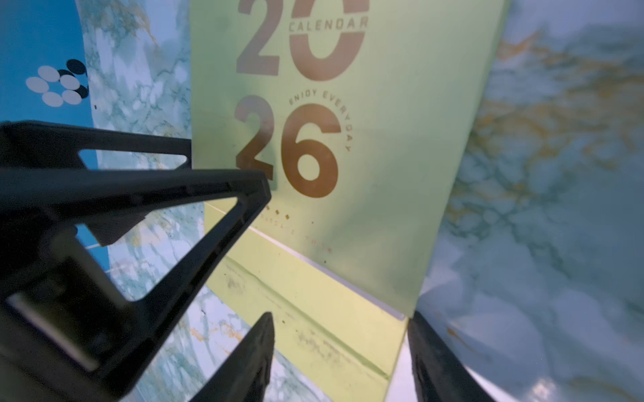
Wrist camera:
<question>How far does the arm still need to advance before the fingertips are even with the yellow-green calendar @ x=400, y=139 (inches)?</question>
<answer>0.8 in or so.</answer>
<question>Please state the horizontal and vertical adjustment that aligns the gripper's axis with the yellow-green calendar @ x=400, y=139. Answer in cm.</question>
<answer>It's 2.3 cm right and 6.9 cm up in the gripper's frame.</answer>
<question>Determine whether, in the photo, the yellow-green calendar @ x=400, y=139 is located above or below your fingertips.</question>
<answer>The yellow-green calendar @ x=400, y=139 appears above the fingertips in the photo.</answer>
